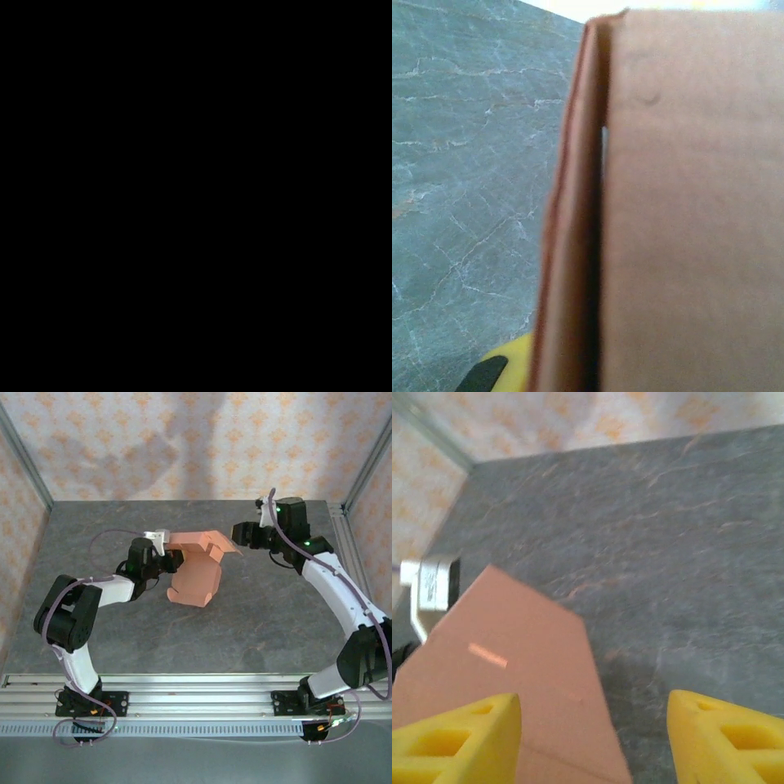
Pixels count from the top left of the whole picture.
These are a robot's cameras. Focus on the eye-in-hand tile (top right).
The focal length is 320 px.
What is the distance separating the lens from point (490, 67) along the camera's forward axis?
0.283m

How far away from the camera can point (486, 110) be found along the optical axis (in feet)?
0.838

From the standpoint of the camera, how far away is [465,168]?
0.719 feet

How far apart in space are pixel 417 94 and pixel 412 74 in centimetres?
1.8

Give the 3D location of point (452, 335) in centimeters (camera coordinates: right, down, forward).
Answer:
(-6.9, 7.1, 16.7)

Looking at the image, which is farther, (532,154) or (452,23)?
(452,23)

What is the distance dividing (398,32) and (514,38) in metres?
0.108

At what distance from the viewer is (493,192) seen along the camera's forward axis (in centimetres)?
22.2

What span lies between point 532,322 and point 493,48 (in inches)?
9.50

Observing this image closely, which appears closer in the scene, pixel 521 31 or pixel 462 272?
pixel 462 272

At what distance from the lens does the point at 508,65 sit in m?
0.296

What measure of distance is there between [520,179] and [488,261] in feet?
0.221

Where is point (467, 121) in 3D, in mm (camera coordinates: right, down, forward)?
(-88, -55, 240)

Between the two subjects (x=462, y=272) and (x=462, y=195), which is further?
(x=462, y=195)

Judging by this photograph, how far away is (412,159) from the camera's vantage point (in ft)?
0.666

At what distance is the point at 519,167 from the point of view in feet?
0.802

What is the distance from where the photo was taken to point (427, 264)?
178mm
